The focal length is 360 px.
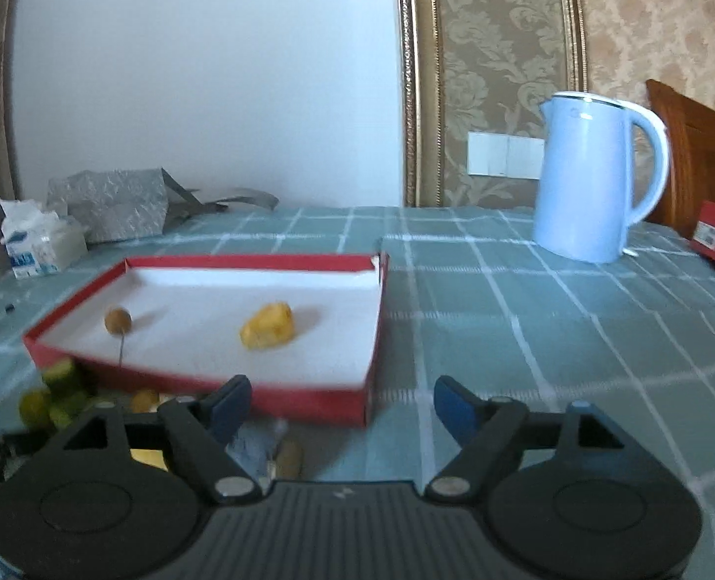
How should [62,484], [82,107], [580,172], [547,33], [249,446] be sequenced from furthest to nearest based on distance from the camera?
[82,107] > [547,33] > [580,172] > [249,446] > [62,484]

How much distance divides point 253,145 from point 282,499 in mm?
845

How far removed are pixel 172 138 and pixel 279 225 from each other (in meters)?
0.463

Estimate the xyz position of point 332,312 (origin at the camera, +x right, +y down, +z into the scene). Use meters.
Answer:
(-0.022, 0.020, 0.327)

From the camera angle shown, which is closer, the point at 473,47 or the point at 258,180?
the point at 473,47

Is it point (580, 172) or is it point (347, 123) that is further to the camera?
point (347, 123)

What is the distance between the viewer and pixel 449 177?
707mm

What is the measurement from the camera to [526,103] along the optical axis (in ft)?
2.062

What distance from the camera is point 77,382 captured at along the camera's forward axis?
0.658ft

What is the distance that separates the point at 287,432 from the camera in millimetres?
209

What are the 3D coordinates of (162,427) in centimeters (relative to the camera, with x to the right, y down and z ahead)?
(-4.8, 3.4, 7.8)

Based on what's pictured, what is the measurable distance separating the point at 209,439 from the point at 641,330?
0.382 meters

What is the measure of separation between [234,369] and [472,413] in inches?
8.02

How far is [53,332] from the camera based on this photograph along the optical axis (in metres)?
0.269

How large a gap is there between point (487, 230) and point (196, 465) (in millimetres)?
544

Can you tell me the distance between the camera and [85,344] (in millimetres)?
277

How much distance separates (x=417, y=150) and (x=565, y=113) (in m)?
0.324

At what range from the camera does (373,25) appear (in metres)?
0.651

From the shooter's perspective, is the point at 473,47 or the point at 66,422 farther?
the point at 473,47

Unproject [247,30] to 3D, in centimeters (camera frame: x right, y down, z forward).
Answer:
(-24.3, -59.0, 65.7)

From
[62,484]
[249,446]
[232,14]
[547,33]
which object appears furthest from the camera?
[232,14]

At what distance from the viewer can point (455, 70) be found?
2.007 ft

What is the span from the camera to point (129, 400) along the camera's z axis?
220 mm
